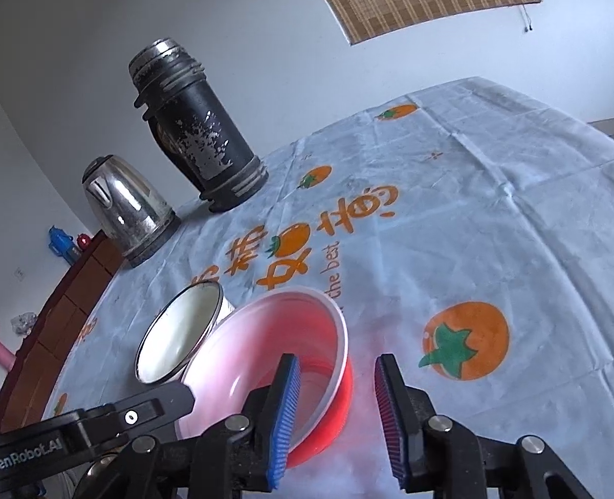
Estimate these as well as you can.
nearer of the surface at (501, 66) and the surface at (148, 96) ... The surface at (148, 96).
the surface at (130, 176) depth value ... 0.59 m.
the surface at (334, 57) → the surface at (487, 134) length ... 1.45 m.
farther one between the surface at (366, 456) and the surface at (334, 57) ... The surface at (334, 57).
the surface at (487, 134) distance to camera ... 0.32 m.
